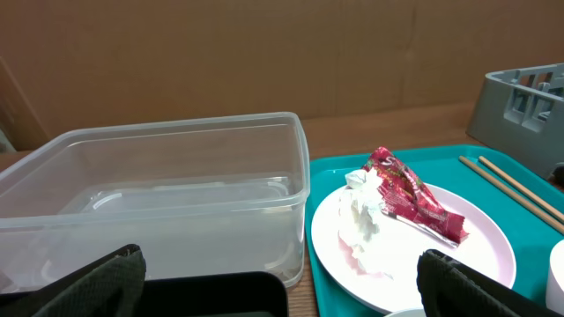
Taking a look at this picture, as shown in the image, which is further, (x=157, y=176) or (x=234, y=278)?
(x=157, y=176)

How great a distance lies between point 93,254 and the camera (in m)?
0.252

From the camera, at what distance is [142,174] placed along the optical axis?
414 millimetres

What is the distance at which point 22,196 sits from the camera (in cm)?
30.7

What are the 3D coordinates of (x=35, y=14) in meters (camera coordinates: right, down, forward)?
(-0.437, -0.257, 0.502)

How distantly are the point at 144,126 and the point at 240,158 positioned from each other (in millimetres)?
133

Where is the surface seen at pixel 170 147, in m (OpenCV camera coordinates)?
(-0.154, -0.017, 0.392)

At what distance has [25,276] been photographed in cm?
26.6

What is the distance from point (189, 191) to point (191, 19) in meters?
0.319

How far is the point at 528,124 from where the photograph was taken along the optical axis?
15.77 inches

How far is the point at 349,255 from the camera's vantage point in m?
0.286

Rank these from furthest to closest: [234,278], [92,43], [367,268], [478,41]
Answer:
[478,41]
[92,43]
[367,268]
[234,278]

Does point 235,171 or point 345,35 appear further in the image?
point 345,35

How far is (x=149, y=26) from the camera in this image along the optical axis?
1.698ft

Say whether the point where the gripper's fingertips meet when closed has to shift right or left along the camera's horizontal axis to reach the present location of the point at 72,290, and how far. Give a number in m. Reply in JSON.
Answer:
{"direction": "left", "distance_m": 0.046}

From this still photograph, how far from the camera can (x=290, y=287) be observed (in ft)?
0.891

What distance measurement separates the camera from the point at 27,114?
0.598 metres

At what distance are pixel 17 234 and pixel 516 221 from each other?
0.486 m

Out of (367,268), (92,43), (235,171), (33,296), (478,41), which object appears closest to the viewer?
(33,296)

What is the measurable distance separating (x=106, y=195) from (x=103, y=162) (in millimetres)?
51

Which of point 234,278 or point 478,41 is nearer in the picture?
point 234,278

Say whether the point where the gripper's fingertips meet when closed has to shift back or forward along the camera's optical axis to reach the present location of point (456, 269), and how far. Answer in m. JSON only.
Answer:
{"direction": "back", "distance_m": 0.018}

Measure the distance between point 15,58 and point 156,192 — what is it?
42.1 centimetres

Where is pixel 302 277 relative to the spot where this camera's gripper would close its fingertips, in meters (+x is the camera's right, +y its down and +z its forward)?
(0.020, 0.082, 0.185)

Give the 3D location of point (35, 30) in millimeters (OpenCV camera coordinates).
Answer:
(-448, -235, 514)

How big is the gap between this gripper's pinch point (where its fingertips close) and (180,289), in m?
0.178

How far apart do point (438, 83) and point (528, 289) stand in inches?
18.44
